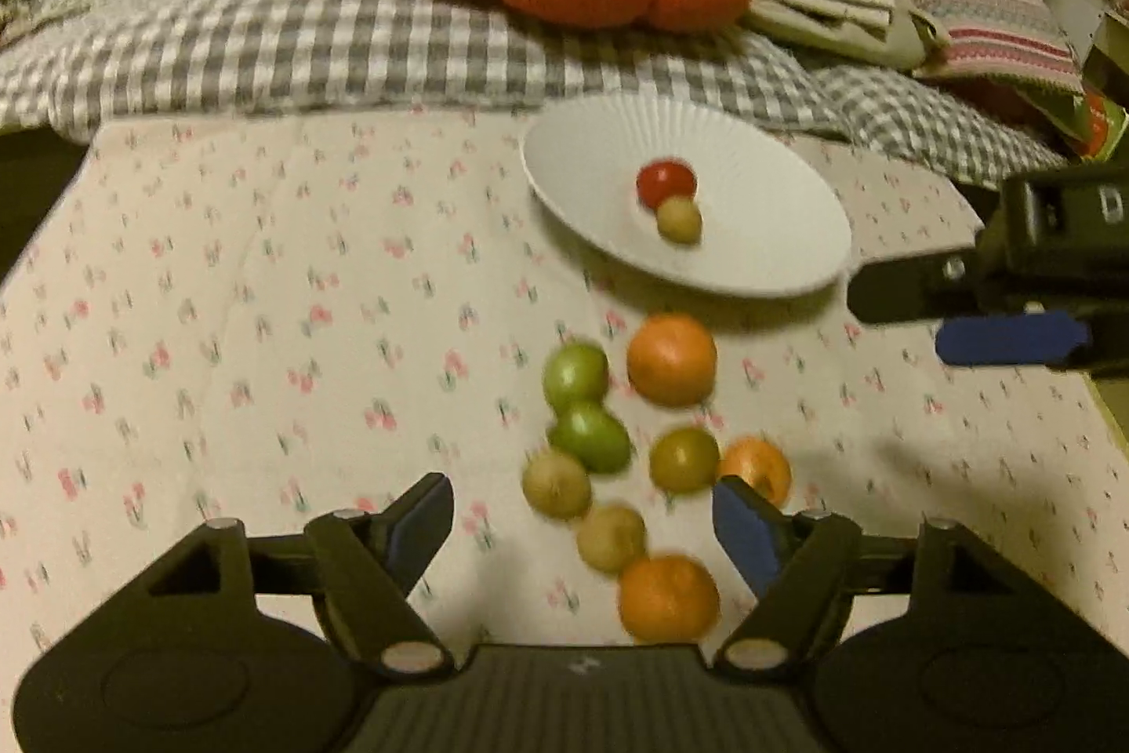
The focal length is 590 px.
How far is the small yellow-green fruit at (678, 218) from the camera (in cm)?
36.1
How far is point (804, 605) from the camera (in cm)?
7.1
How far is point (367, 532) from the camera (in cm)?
9.8
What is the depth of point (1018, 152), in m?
0.575
